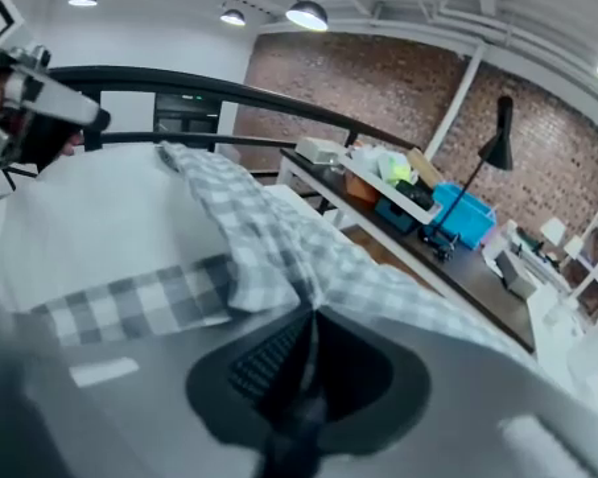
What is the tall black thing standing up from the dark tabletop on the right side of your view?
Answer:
It looks like a black desk lamp with a slim stem.
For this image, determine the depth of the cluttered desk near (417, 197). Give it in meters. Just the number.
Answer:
0.55
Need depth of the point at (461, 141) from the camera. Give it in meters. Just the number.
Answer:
1.77
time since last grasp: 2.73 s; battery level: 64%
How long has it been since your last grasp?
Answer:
It has been 2.73 s since my last grasp.
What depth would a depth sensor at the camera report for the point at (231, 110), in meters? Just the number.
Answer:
5.46
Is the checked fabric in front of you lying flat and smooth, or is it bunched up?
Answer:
Bunched and creased
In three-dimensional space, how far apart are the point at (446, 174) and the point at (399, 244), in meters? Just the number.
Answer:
2.26
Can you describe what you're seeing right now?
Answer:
My gripper is over a grey and white checked cloth on a pale surface, in a room with a brick wall and a dark table holding bins, a lamp and assorted items.
